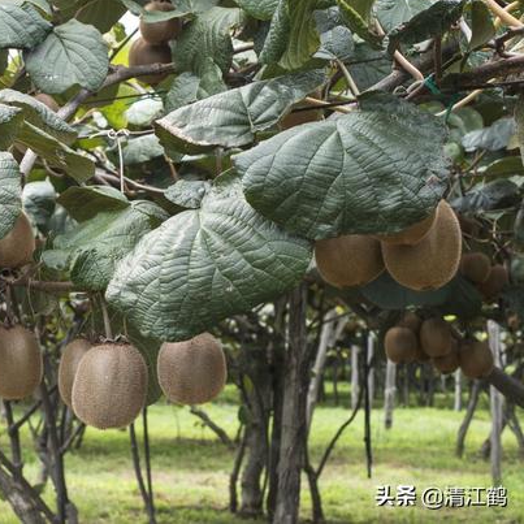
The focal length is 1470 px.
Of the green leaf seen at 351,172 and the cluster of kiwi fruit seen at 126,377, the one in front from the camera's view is the green leaf.
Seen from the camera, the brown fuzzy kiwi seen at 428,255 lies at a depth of 1036 mm.
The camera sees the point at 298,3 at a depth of 1005 mm.
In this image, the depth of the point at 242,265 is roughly 962 mm.
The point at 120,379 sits 1102 mm from the camera.
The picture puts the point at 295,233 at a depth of 961 mm.
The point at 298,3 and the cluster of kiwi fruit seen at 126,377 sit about 305 mm from each other.
